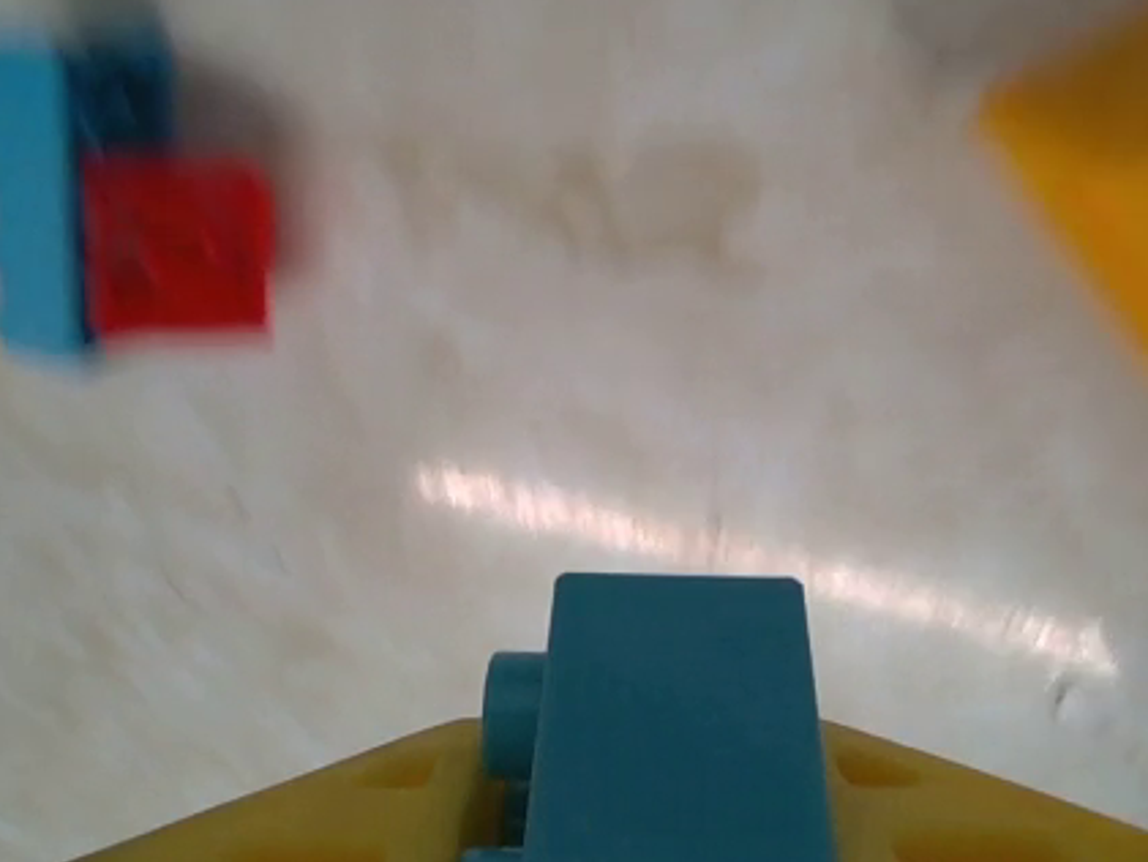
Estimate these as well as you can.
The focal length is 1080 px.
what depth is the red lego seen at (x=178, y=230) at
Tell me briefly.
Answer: The distance between the lens and the red lego seen at (x=178, y=230) is 0.203 m.
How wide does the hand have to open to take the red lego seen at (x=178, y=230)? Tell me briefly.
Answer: The red lego seen at (x=178, y=230) is roughly 0.034 m across.
